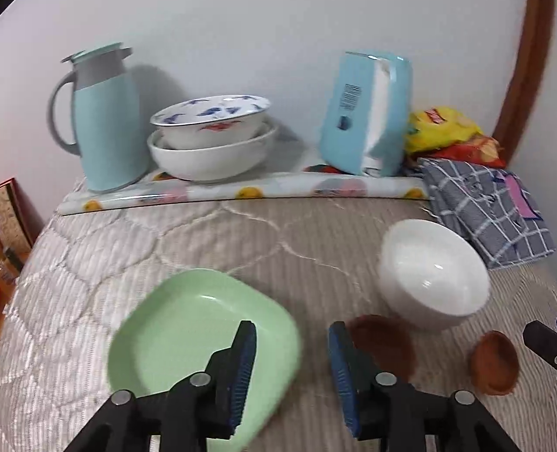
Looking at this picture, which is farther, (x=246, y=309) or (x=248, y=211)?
(x=248, y=211)

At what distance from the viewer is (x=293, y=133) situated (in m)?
0.513

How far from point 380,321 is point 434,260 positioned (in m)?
0.113

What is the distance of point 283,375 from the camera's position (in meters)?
0.165

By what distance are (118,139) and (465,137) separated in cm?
59.6

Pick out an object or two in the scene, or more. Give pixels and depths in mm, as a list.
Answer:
- pale green square plate (192,333): 213 mm
- patterned mat (253,192): 357 mm
- blue tissue pack (366,115): 348 mm
- white bowl (434,274): 261 mm
- light blue jug (99,120): 310 mm

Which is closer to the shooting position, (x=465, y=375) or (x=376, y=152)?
(x=465, y=375)

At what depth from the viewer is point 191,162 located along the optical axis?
322 millimetres

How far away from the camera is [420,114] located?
1.485 feet

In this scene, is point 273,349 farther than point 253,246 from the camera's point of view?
No

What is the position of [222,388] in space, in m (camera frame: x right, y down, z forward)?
(-0.018, 0.049, 0.070)

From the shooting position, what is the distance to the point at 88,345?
0.672 ft

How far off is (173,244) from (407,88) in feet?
1.131

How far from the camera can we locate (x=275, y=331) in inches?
7.80

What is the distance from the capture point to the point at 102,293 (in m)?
0.252

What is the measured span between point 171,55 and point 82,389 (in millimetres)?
503

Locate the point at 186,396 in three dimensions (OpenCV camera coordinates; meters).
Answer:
(-0.028, 0.049, 0.064)

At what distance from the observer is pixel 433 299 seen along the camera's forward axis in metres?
0.253
